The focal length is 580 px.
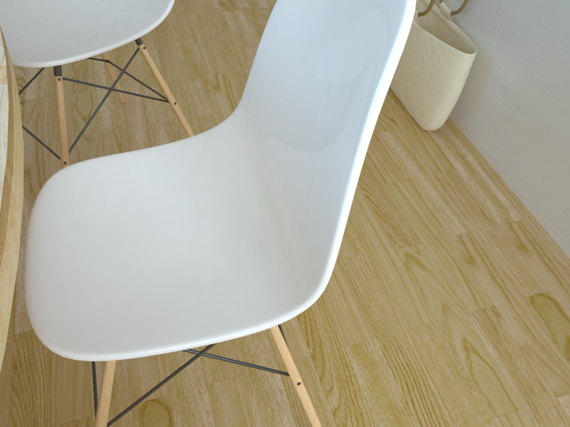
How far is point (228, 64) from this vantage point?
208 centimetres

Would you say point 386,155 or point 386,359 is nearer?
point 386,359

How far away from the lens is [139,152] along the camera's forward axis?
102 centimetres

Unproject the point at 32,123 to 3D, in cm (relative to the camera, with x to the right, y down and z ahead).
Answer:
(-79, -28, 182)

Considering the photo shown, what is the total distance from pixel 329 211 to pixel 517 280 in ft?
2.90

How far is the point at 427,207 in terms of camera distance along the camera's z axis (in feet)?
5.25

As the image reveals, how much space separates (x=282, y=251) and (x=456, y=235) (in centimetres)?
81

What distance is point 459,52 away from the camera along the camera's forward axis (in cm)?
156

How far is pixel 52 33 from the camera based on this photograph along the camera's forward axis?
134 centimetres

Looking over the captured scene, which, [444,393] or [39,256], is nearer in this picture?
[39,256]

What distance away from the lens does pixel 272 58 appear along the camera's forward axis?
905 millimetres

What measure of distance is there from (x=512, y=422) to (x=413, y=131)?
3.07 ft

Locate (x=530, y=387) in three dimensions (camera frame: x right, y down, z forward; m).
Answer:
(0.52, 0.36, 1.25)

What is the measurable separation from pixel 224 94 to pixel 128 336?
1309 millimetres

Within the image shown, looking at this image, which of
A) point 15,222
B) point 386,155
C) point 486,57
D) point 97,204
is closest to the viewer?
point 15,222

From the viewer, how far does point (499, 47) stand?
1.56 m

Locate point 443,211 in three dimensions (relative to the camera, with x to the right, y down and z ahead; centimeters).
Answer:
(43, -1, 159)

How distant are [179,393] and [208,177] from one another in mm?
490

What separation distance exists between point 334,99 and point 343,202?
16 cm

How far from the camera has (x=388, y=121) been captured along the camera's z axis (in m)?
1.87

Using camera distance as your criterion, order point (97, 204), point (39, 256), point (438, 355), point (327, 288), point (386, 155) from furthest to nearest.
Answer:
point (386, 155) → point (327, 288) → point (438, 355) → point (97, 204) → point (39, 256)

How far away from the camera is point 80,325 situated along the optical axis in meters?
0.78

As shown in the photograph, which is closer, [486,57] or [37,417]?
[37,417]
